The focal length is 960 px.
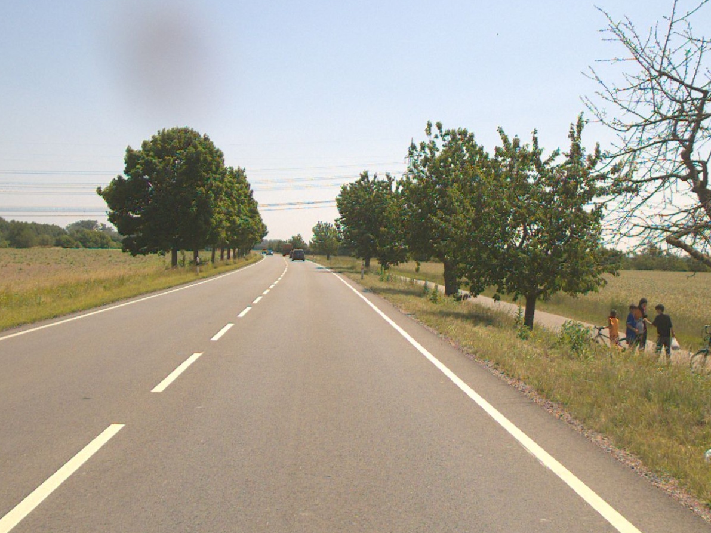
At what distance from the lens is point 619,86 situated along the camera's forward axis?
1210 cm

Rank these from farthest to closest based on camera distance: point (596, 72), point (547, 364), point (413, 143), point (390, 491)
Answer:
point (413, 143) > point (547, 364) > point (596, 72) > point (390, 491)

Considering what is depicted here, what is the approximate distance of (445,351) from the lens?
1506 cm

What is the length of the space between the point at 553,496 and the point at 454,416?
3059 millimetres

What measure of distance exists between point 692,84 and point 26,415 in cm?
869

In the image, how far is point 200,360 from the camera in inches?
523

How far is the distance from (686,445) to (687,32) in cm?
512

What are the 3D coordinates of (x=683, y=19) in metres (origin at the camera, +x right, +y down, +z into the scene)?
(4.07, -2.92, 11.96)

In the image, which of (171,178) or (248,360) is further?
(171,178)

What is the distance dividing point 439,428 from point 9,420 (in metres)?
3.79

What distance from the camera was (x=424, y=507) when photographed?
19.3 ft

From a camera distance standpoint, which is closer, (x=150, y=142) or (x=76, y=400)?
(x=76, y=400)

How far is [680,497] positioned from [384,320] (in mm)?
15351

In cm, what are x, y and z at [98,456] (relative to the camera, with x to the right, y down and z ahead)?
(-189, 133, 707)

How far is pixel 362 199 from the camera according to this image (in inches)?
2896

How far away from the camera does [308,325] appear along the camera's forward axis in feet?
65.5

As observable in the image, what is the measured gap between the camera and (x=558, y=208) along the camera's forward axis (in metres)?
27.4

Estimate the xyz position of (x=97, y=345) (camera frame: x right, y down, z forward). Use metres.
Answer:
(-4.08, 1.19, 15.14)

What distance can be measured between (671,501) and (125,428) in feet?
14.5

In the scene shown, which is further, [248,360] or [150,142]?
[150,142]

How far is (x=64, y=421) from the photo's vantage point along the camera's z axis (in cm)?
859

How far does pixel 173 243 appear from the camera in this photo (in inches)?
2604

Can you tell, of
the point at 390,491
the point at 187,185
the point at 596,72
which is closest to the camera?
the point at 390,491
